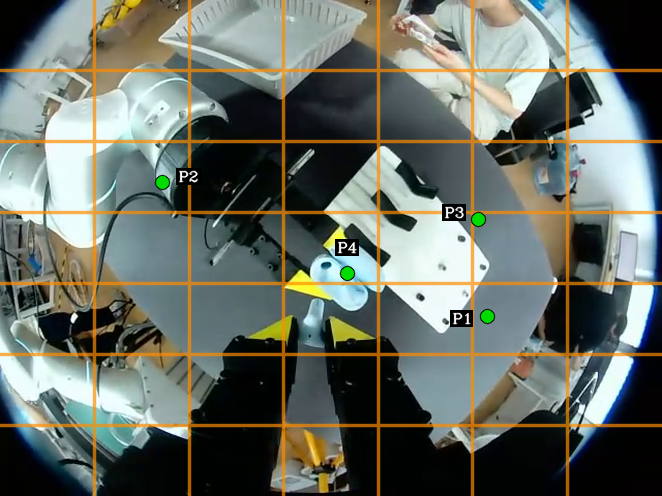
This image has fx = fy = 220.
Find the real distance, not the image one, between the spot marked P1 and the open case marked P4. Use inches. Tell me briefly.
They're about 15.7 inches apart.

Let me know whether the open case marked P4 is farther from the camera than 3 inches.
Yep.

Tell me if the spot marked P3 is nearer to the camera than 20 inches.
Yep.

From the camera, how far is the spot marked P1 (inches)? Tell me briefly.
Close to 13.2 inches.

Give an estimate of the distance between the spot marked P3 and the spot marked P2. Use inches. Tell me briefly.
I'd say 17.5 inches.

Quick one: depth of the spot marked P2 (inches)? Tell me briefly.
I'd say 4.2 inches.

